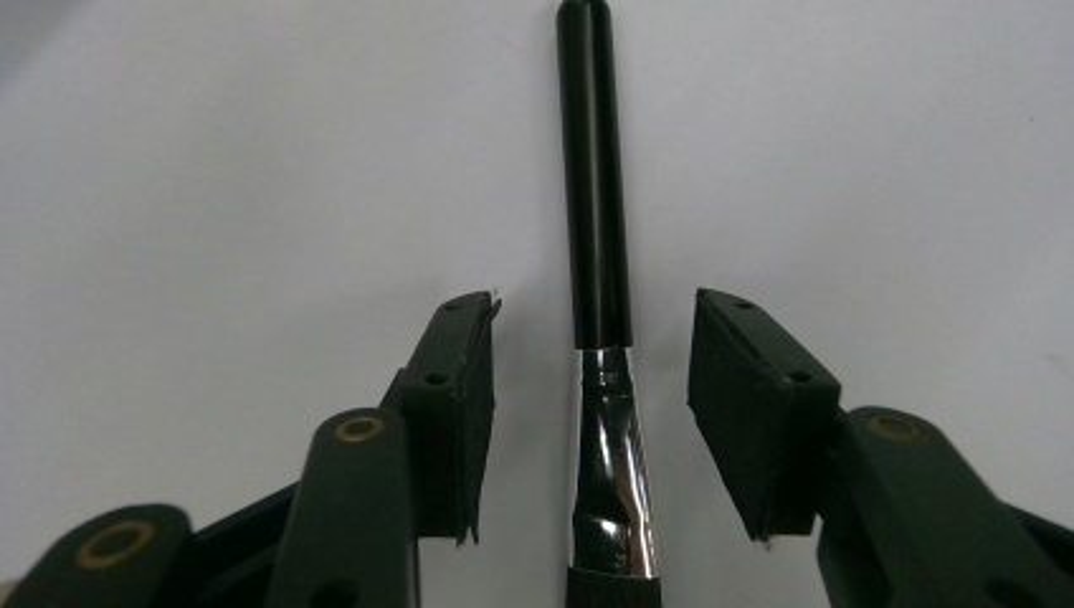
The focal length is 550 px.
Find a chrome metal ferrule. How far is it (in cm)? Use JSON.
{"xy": [614, 548], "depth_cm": 10.5}
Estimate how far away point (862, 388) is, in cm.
11.6
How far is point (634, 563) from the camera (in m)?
0.10
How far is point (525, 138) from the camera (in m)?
0.12
